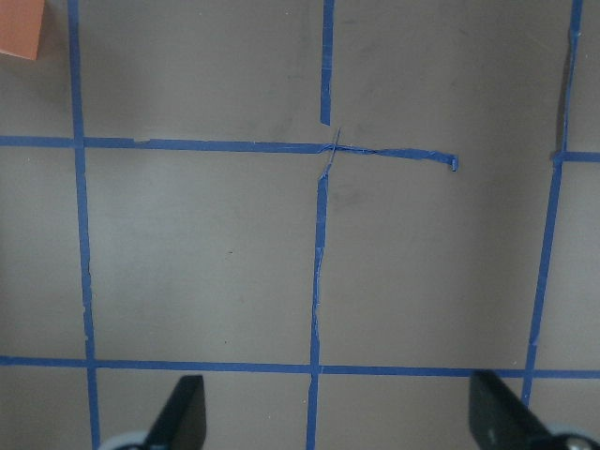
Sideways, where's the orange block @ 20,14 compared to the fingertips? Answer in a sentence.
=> The side-to-side move that centers the gripper on the orange block @ 20,14 is 26.3 cm to the left.
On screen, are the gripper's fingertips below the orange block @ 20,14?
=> Yes.
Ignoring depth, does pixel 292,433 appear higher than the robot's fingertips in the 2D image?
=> No.
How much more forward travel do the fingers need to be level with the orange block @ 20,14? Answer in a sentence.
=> Depth-wise, along the approach, the orange block @ 20,14 lies in front of the fingers by 24.2 cm.
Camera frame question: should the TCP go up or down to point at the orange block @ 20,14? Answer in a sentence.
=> Seen from the hand camera, aiming at the orange block @ 20,14 calls for a shift up.
